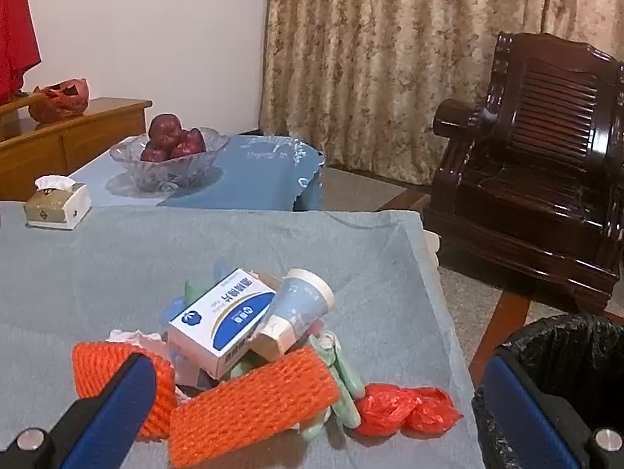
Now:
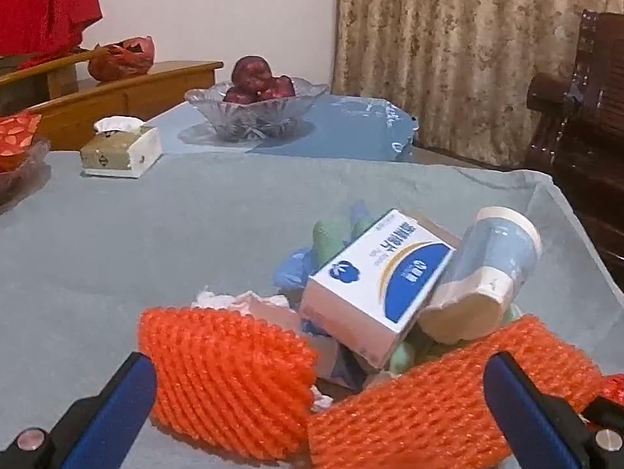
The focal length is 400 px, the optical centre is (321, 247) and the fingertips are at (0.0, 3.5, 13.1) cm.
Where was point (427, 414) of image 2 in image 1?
[231, 406]
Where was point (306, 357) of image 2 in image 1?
[165, 373]
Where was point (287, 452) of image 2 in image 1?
[163, 431]
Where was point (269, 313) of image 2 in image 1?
[149, 344]
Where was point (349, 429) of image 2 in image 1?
[191, 415]
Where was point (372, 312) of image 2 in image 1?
[205, 344]
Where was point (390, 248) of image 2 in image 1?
[227, 299]
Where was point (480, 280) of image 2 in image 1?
[267, 324]
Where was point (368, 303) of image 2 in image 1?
[203, 339]
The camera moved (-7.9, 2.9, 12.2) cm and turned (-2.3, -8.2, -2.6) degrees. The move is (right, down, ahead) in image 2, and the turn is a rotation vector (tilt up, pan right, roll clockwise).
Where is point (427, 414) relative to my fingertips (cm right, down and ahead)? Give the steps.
In image 1: (231, 406)
Lens distortion: too large to triangulate
Depth by eye ≈ 16.1 cm
Right of the camera ≈ 4.7 cm
Down from the camera ≈ 7.4 cm
From the fingertips = (right, down, depth) - fingertips = (4.7, 7.4, 16.1) - (0.0, 3.5, 13.1) = (4.7, 3.9, 3.0) cm
Between the fingers? no
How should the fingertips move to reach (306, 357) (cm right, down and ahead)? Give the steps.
In image 1: (165, 373)
Lens distortion: too large to triangulate
Depth by eye ≈ 19.0 cm
Right of the camera ≈ -0.7 cm
Down from the camera ≈ 5.4 cm
From the fingertips = (right, down, depth) - fingertips = (-0.7, 5.4, 19.0) - (0.0, 3.5, 13.1) = (-0.7, 1.9, 5.9) cm
Between the fingers? no
